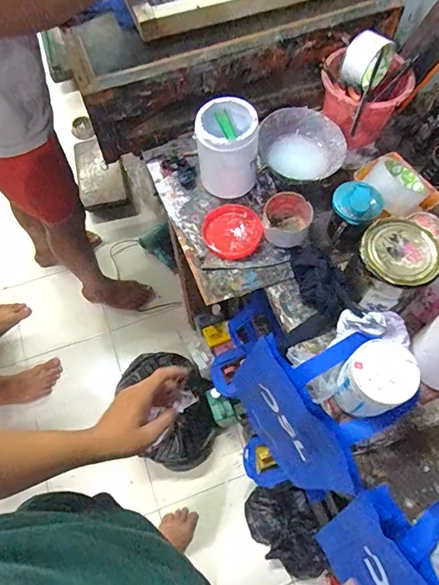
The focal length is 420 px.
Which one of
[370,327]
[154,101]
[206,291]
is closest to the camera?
[370,327]

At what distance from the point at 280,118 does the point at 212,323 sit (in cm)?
71.9

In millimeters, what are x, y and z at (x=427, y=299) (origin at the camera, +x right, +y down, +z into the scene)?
(313, 10, 625)

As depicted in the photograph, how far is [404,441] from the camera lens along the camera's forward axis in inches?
23.48

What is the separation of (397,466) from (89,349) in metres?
1.173

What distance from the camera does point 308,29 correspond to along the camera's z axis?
29.71 inches

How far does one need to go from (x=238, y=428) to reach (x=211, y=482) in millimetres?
182

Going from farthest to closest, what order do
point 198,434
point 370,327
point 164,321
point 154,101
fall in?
point 164,321 → point 198,434 → point 154,101 → point 370,327

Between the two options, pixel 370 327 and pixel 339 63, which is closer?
pixel 370 327

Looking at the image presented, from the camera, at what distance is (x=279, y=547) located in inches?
46.11

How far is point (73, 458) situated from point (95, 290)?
3.641ft

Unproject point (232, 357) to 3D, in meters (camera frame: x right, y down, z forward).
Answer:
(0.036, 0.186, 1.199)

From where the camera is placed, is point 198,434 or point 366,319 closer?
point 366,319

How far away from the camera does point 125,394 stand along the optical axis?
0.534 meters

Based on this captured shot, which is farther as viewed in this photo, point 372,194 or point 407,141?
point 407,141

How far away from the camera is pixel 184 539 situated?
1.214 metres

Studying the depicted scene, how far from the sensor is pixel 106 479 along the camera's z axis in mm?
1288

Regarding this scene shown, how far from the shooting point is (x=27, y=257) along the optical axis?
1666 mm

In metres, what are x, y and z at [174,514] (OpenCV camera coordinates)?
(-0.137, 0.669, 1.257)

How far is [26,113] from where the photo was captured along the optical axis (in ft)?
2.568

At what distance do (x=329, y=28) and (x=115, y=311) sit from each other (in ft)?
3.724

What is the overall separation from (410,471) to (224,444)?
2.725ft

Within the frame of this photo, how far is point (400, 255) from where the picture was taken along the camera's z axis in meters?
0.560
